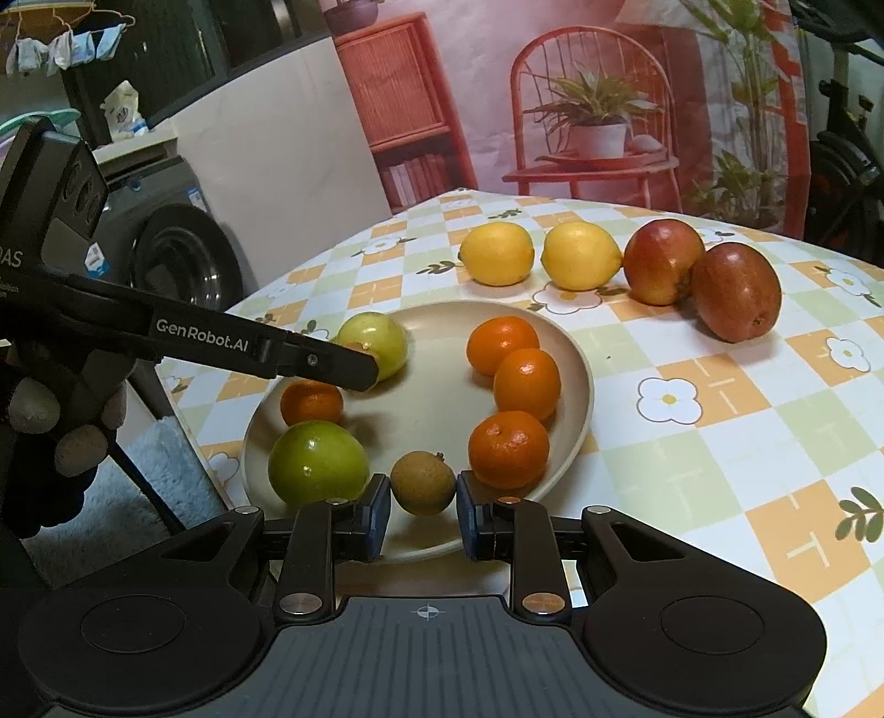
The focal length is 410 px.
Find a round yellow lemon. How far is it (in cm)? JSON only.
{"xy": [581, 258], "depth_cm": 28.0}
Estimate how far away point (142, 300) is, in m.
0.11
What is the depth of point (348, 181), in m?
1.14
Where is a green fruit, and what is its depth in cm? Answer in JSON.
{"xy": [317, 462], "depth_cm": 17.4}
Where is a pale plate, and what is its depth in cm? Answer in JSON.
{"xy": [431, 407], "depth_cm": 24.1}
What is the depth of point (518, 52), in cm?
65.0
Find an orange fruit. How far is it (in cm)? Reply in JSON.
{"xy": [508, 449], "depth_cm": 16.6}
